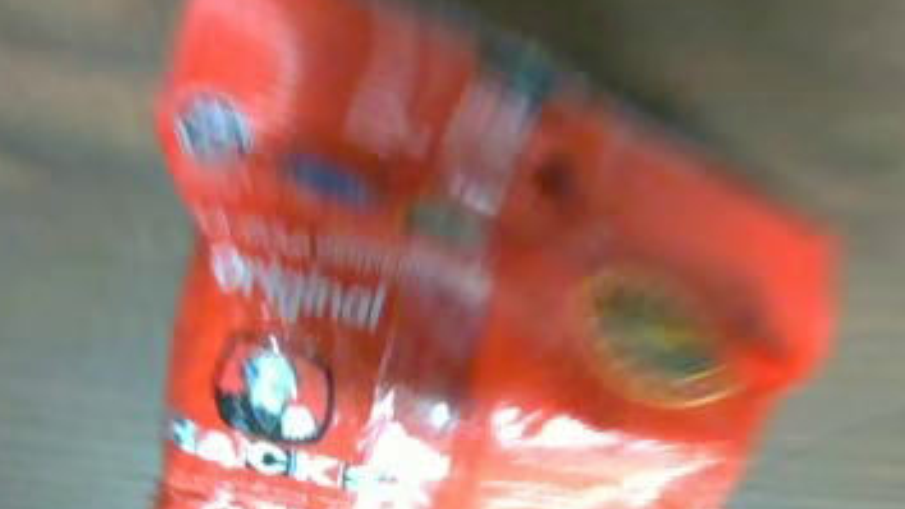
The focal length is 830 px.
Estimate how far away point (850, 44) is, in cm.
15.1
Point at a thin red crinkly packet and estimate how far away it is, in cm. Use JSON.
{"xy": [504, 308], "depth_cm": 14.1}
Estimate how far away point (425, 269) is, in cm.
13.8
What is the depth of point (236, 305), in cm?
13.7
